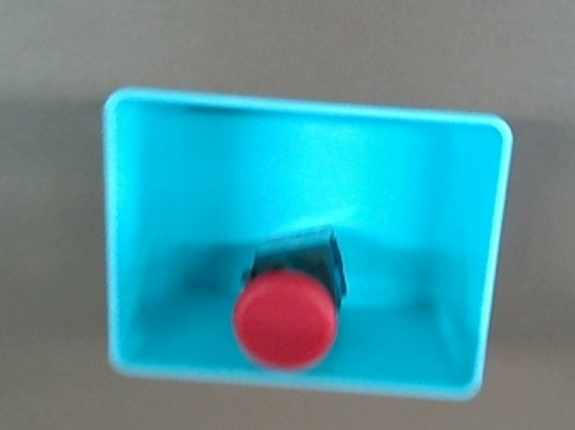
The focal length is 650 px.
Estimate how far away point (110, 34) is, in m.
0.29
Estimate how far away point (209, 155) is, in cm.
29.7
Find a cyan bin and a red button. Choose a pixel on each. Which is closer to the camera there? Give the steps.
Cyan bin: pixel (471, 242), depth ≈ 26.0 cm
Red button: pixel (284, 319), depth ≈ 23.2 cm
Comparison: 23.2 < 26.0
Answer: red button
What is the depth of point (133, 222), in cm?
24.8
